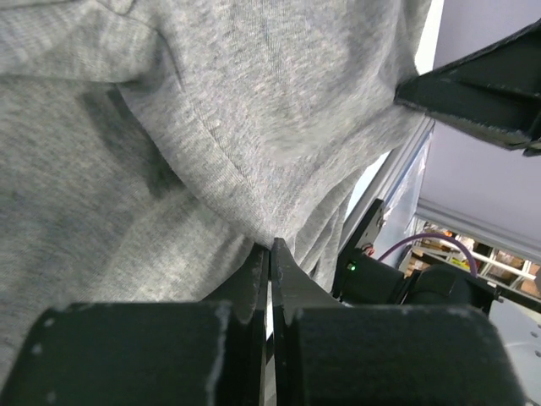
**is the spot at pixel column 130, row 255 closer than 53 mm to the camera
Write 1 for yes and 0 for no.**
0

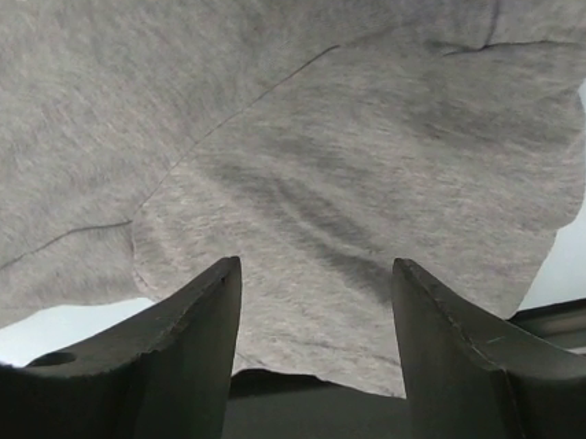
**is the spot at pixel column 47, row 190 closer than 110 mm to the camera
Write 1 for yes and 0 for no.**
0

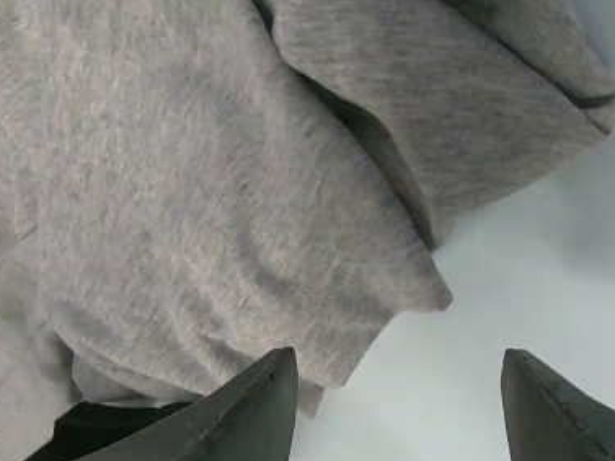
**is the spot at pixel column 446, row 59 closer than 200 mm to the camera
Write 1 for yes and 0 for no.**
1

